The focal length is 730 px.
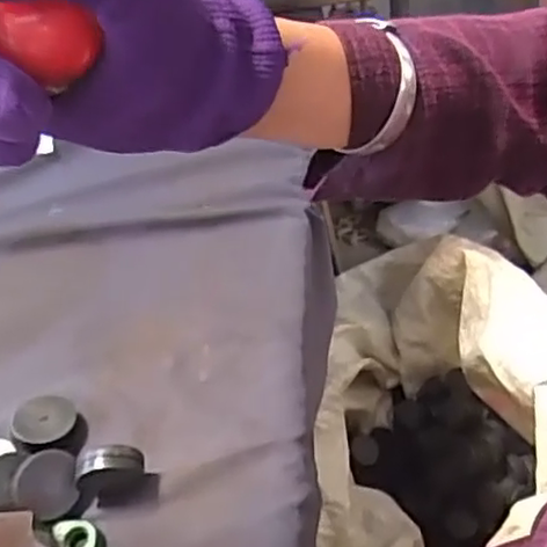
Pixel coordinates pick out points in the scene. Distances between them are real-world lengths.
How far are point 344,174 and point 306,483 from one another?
0.576 feet

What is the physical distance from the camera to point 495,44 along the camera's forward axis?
0.318 meters

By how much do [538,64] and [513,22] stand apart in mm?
26

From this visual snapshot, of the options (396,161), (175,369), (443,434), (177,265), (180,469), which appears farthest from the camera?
(443,434)

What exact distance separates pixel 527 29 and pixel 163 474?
0.299 meters

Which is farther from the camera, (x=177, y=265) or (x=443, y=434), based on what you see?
(x=443, y=434)

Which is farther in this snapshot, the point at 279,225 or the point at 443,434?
the point at 443,434

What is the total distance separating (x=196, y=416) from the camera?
0.444 meters

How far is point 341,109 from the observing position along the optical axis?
0.289 m

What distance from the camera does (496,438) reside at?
0.797 meters

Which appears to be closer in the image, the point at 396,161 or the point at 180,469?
the point at 396,161

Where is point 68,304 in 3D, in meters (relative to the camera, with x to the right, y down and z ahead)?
(-0.129, 0.017, 0.501)

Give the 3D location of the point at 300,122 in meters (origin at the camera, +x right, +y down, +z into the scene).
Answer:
(0.011, -0.061, 0.289)

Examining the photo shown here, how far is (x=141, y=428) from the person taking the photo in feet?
1.466

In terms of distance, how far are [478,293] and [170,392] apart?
405 mm

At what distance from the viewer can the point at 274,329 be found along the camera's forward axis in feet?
1.530

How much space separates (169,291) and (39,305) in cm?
8.3

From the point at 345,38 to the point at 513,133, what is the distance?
9.5 cm

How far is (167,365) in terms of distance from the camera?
46.7 cm

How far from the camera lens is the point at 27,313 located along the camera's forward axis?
0.503 metres

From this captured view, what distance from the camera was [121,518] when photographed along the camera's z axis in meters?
0.414

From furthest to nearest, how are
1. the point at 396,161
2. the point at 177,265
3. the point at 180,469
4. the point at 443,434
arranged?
the point at 443,434 → the point at 177,265 → the point at 180,469 → the point at 396,161

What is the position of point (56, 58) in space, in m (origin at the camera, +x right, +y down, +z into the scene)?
(-0.061, -0.061, 0.208)
